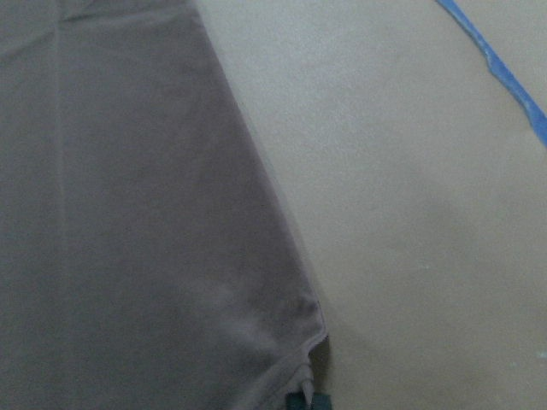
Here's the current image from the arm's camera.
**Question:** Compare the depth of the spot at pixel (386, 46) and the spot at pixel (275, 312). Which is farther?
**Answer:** The spot at pixel (386, 46).

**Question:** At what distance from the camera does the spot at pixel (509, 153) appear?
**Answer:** 207 millimeters.

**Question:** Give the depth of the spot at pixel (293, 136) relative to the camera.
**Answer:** 235 millimeters.

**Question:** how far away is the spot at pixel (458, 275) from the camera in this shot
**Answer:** 190 millimeters.

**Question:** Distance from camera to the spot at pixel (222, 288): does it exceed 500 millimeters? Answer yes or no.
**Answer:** No.

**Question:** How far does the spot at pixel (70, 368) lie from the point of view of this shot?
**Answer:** 209 millimeters.

